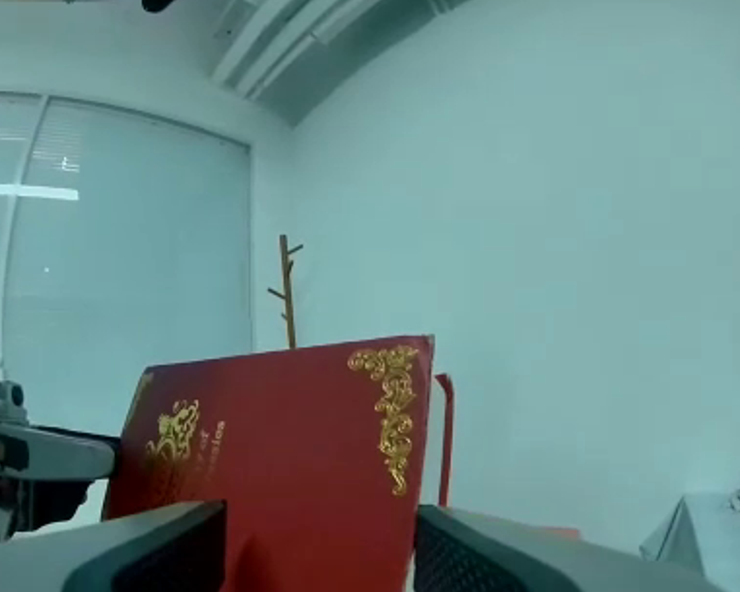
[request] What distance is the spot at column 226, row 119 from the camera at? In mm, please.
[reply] The camera is 1418 millimetres from the spot at column 226, row 119.
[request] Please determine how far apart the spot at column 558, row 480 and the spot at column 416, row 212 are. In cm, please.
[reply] I get 99.7 centimetres.
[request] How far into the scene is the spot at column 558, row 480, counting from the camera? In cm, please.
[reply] The camera is 67.6 centimetres from the spot at column 558, row 480.
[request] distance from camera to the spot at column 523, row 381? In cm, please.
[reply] That's 80.5 centimetres.
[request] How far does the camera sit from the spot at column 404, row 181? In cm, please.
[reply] Its depth is about 117.5 centimetres.
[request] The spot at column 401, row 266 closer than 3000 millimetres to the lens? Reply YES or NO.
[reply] YES
